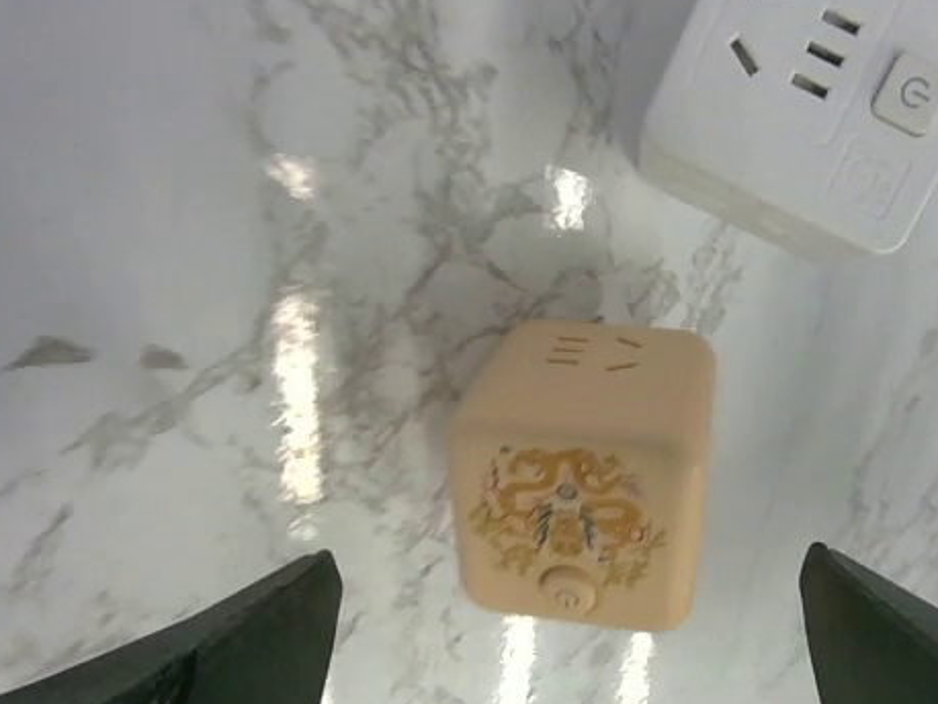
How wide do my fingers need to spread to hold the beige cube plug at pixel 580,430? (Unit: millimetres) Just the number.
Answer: 54
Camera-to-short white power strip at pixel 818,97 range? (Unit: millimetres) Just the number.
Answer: 156
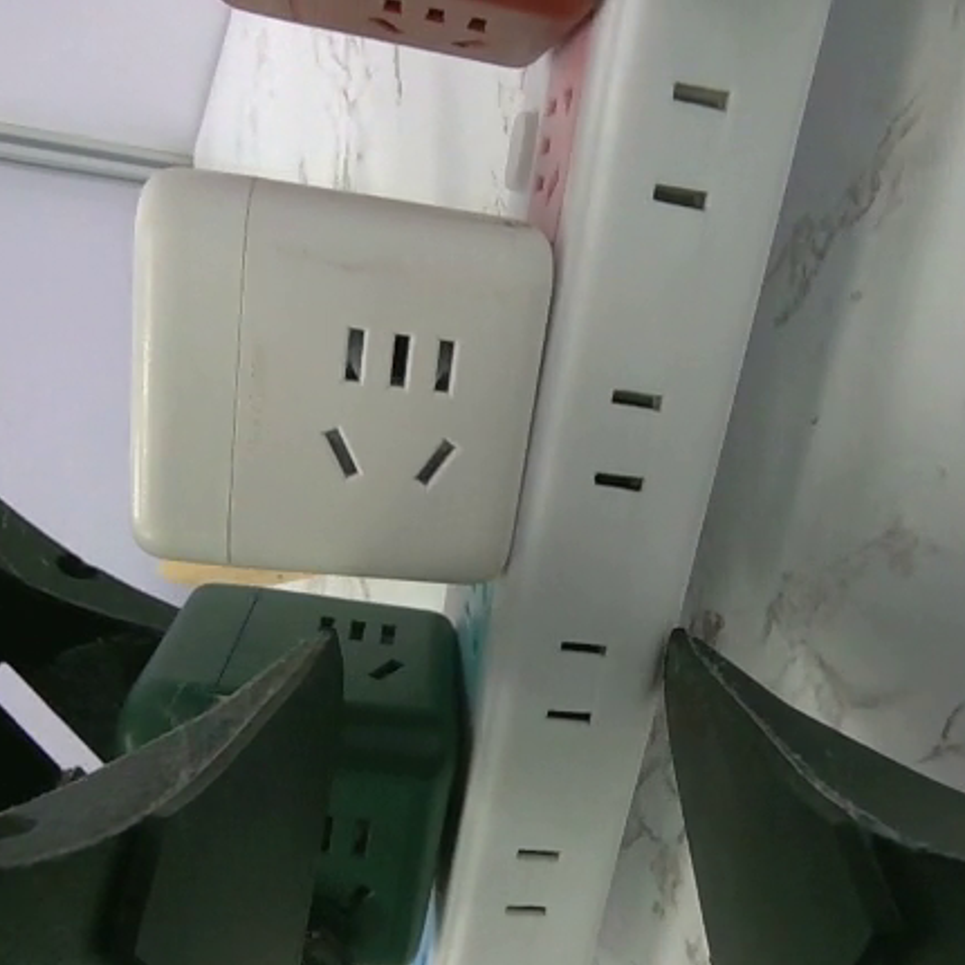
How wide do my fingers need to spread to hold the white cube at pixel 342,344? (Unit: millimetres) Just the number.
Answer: 56
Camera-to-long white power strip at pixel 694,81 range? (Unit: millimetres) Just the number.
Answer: 114
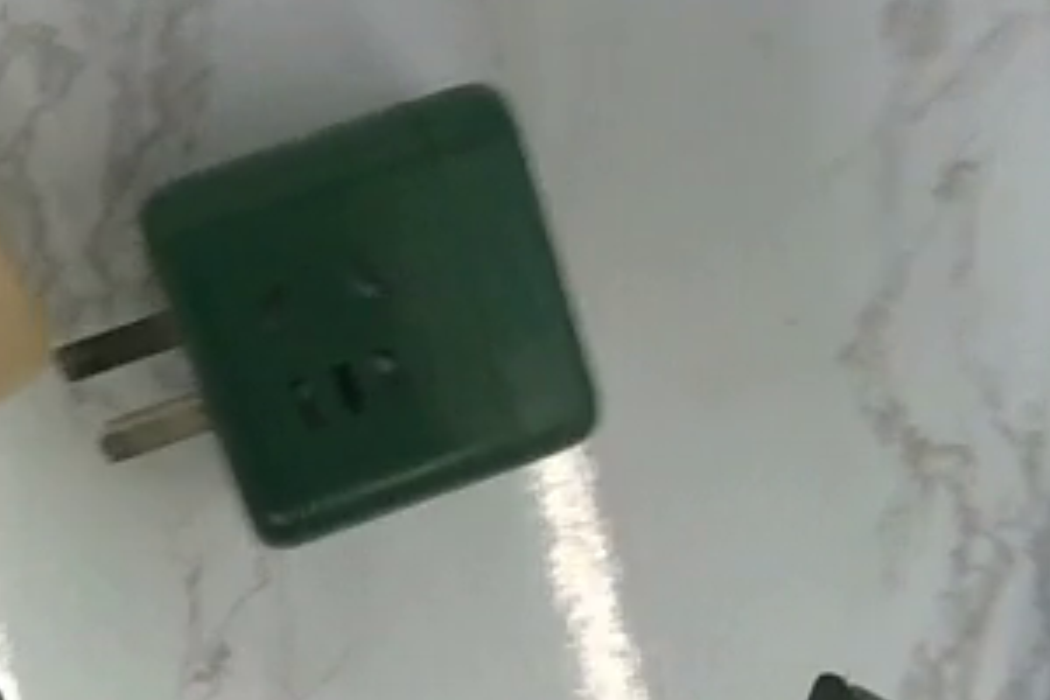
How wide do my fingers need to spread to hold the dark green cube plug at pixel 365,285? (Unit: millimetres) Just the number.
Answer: 55
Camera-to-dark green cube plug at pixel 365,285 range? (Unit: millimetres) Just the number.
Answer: 198
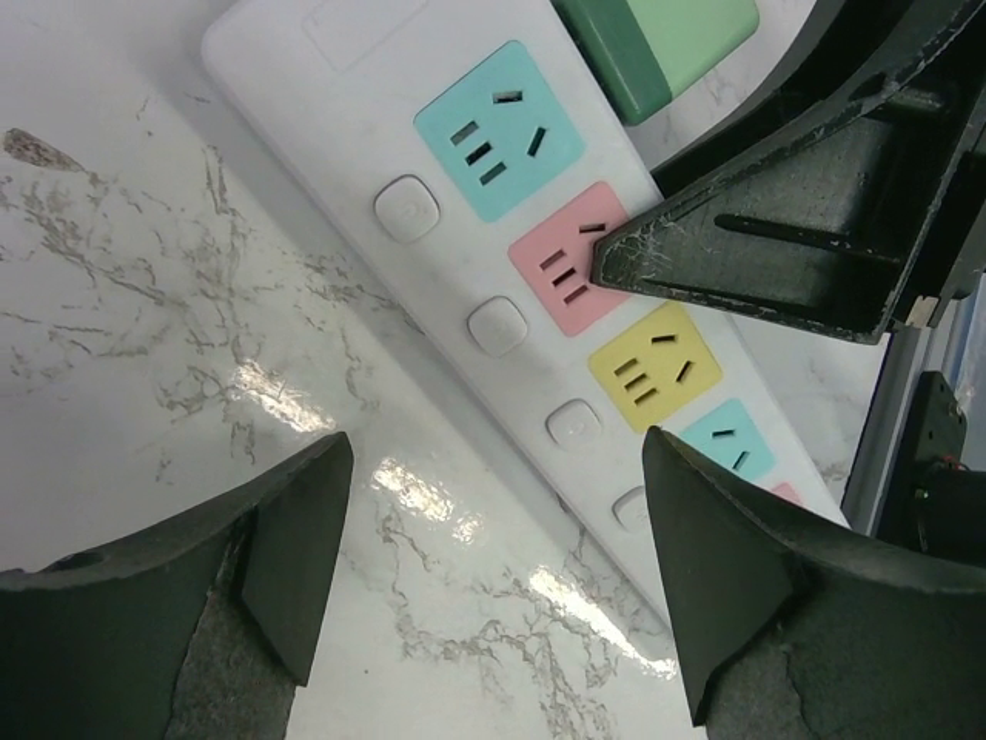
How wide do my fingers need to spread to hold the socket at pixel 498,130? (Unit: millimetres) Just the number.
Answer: 34
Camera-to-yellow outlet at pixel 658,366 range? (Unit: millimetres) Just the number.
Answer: 188
